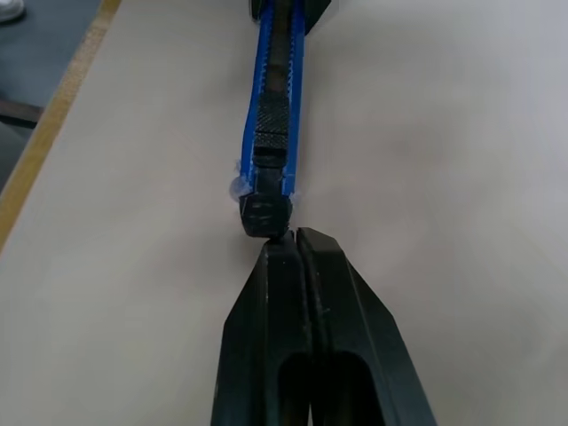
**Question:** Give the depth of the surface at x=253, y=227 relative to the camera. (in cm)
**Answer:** About 9.4 cm.

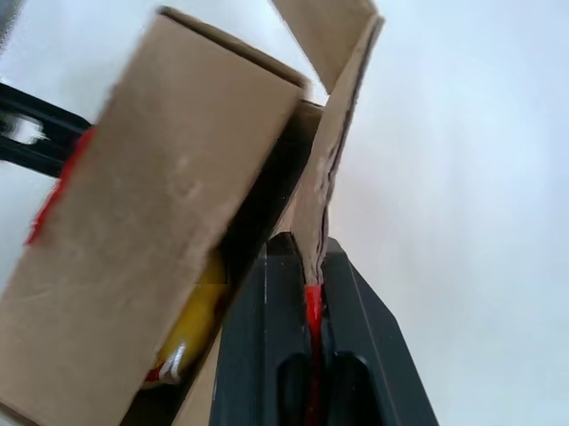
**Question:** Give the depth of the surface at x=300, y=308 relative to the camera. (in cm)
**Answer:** About 6.1 cm.

